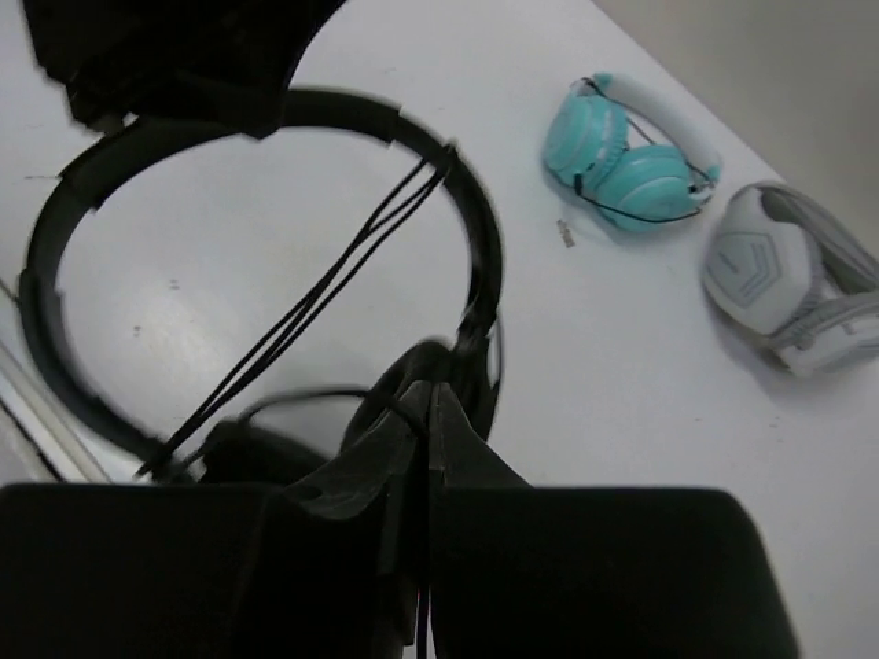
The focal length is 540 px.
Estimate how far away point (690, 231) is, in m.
0.559
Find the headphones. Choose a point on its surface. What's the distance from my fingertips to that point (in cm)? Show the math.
Where the fingertips would meet: pixel (430, 394), depth ≈ 14.9 cm
Headphones: pixel (648, 186), depth ≈ 47.3 cm
Forward = object depth - fingertip depth = 47.3 - 14.9 = 32.4 cm
Right of the fingertips ≈ 18.0 cm
Down from the fingertips ≈ -14.2 cm
Distance = √(forward² + right² + down²) = √(32.4² + 18.0² + (-14.2)²) = 39.7 cm
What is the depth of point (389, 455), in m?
0.092
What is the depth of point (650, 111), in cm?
60.1
